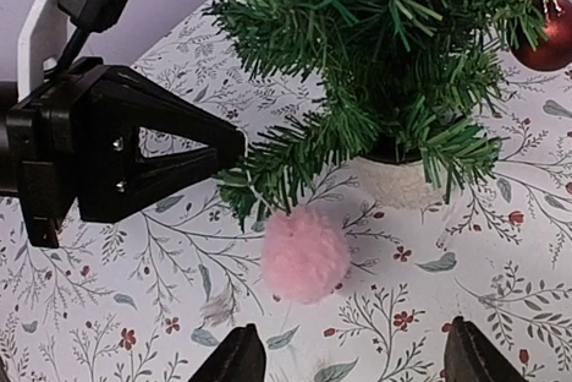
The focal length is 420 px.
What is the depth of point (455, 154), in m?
0.18
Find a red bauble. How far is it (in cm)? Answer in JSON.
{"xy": [555, 53], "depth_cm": 21.1}
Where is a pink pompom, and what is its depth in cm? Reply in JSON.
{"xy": [304, 250], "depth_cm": 23.7}
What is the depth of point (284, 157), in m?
0.21
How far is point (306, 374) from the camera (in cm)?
24.2
